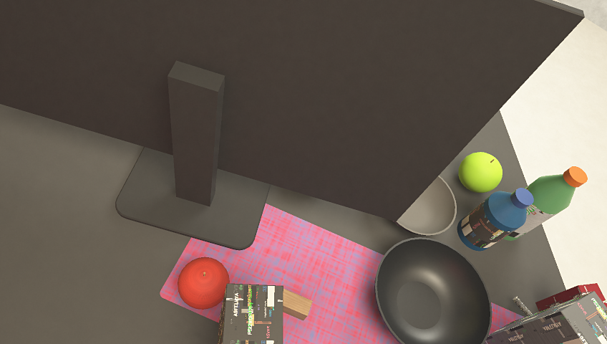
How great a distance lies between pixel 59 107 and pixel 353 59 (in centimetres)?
41.9

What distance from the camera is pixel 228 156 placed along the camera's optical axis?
1.967 ft

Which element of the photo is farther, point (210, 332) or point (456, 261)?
point (456, 261)

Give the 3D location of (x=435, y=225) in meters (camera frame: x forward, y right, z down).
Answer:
(0.747, 0.230, 0.093)

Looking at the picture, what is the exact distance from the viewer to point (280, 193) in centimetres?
73.1

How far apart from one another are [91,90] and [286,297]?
1.239ft

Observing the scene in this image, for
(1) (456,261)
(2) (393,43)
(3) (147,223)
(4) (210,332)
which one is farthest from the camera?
(1) (456,261)

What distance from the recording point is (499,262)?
75.2cm

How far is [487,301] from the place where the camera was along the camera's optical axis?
64.8 centimetres

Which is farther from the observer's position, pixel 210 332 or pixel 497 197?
pixel 497 197

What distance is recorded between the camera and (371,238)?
72.3 cm

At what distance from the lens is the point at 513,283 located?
73.6 cm

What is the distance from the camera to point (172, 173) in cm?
69.5

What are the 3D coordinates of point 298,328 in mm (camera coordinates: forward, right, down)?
(619, -8, 226)

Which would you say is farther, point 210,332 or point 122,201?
point 122,201

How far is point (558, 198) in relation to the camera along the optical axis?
66.7 cm

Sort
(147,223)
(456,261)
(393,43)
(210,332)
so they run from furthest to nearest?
(456,261) > (147,223) > (210,332) > (393,43)

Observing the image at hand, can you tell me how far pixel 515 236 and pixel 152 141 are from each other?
636 millimetres

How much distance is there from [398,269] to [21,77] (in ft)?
1.973

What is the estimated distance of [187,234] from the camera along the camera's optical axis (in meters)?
0.649

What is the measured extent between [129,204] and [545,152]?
1.965 meters

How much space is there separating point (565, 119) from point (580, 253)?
764 millimetres

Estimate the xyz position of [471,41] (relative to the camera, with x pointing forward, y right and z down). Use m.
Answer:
(0.374, 0.147, -0.114)
